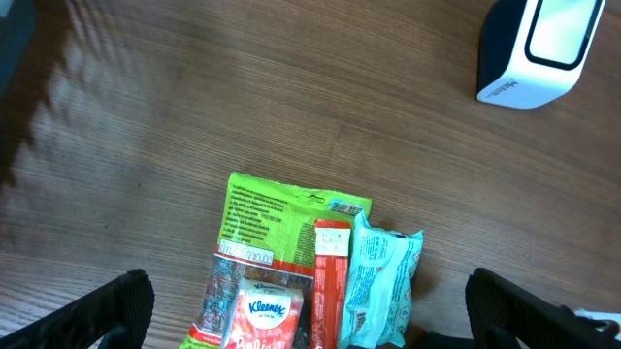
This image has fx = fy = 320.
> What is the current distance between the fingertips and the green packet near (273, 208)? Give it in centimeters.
19.4 centimeters in a straight line.
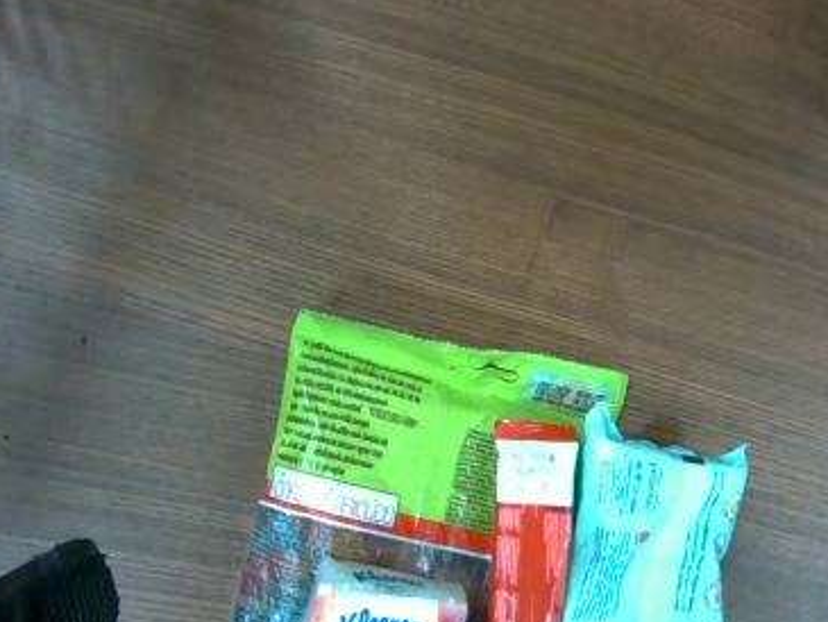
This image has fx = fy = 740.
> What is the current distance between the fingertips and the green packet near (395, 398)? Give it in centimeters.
19.4 centimeters in a straight line.
